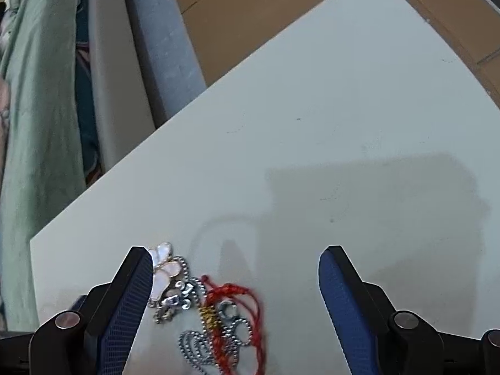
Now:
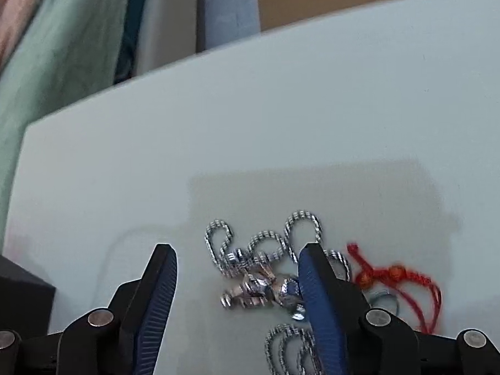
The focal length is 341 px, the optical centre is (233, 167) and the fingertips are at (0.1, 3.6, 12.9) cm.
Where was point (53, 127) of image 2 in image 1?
[51, 233]
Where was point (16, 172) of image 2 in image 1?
[32, 274]
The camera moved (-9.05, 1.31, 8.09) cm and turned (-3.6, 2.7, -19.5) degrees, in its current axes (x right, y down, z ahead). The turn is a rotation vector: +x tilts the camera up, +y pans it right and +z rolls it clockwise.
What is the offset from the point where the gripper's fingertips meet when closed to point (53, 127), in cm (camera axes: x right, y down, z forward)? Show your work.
In image 1: (51, 233)
Lens distortion: too large to triangulate
Estimated depth ≈ 23.7 cm
Right of the camera ≈ -13.9 cm
Down from the camera ≈ -3.1 cm
Offset = (right, down, depth) - fingertips = (-13.9, -3.1, 23.7) - (0.1, 3.6, 12.9) = (-14.0, -6.7, 10.8) cm
Would closing now pinch that exact spot? no
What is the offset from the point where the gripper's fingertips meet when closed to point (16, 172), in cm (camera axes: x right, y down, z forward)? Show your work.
In image 1: (32, 274)
Lens distortion: too large to triangulate
Estimated depth ≈ 24.2 cm
Right of the camera ≈ -18.1 cm
Down from the camera ≈ 0.4 cm
Offset = (right, down, depth) - fingertips = (-18.1, 0.4, 24.2) - (0.1, 3.6, 12.9) = (-18.2, -3.2, 11.3) cm
Would closing now pinch that exact spot? no
